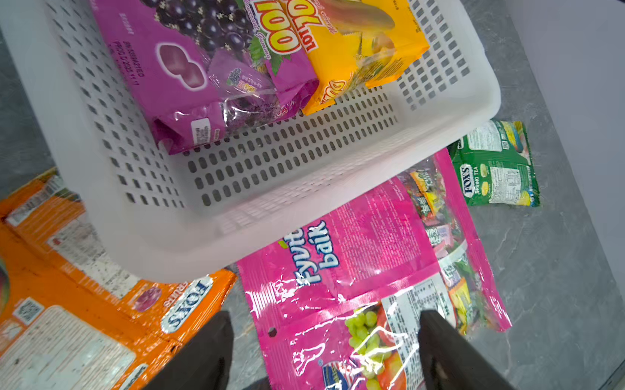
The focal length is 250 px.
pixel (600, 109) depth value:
42.0 cm
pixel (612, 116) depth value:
41.0 cm
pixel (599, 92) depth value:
41.8 cm
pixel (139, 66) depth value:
17.5 cm
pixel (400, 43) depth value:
24.9 cm
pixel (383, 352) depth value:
23.3 cm
